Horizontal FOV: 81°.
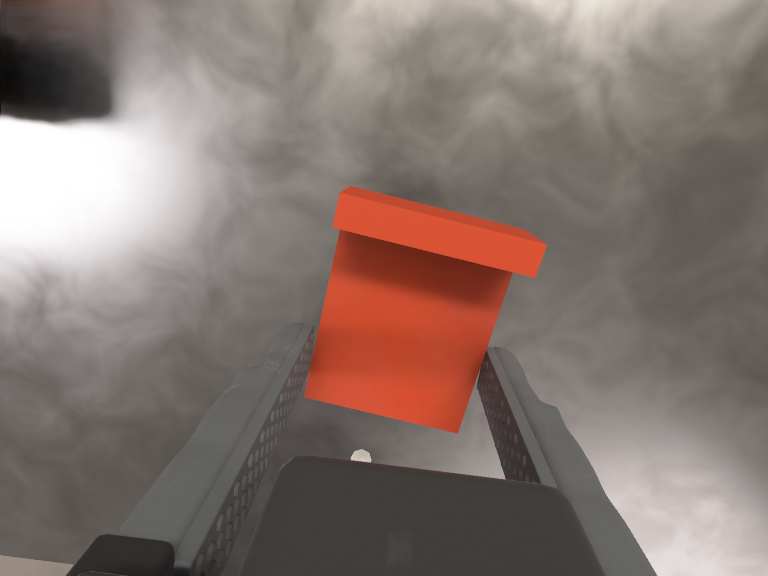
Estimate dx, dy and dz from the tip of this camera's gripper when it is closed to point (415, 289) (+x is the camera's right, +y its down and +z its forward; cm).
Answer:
(0.6, -2.5, -1.2)

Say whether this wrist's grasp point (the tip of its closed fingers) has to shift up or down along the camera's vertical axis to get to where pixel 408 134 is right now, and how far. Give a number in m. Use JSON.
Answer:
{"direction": "up", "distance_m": 0.122}

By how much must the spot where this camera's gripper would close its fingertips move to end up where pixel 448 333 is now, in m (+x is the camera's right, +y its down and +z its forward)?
(0.018, -0.009, -0.008)

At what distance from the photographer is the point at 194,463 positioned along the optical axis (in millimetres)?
89

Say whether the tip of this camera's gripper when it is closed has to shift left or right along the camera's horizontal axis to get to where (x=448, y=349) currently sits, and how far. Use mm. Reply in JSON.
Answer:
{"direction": "right", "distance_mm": 18}

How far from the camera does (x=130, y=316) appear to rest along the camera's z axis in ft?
1.07

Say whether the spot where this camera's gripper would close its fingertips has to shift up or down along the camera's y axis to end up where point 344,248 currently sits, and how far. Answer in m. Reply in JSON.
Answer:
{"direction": "up", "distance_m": 0.039}

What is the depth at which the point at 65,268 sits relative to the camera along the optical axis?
0.32 metres

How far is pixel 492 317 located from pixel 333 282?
5.7 cm

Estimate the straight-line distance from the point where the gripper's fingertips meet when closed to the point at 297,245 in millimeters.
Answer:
163

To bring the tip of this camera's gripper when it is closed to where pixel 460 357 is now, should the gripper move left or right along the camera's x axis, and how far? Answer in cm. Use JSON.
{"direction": "right", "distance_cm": 2.3}

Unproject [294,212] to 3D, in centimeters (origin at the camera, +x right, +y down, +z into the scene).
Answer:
(-6.0, -5.1, 30.0)

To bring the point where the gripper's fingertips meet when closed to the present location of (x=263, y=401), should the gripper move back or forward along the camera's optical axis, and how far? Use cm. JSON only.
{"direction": "back", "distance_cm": 5.3}

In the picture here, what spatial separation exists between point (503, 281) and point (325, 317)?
6.3cm

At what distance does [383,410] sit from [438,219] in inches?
3.16

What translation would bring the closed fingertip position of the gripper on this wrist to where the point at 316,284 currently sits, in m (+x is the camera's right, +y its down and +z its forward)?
(-0.052, -0.028, 0.147)

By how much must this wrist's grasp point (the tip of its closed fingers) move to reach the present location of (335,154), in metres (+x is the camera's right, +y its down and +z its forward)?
(-0.036, -0.111, 0.121)

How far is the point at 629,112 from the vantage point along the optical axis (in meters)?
0.27

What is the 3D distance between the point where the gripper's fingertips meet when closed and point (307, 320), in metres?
0.17

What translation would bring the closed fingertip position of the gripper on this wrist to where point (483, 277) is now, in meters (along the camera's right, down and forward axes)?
(0.029, -0.029, -0.014)
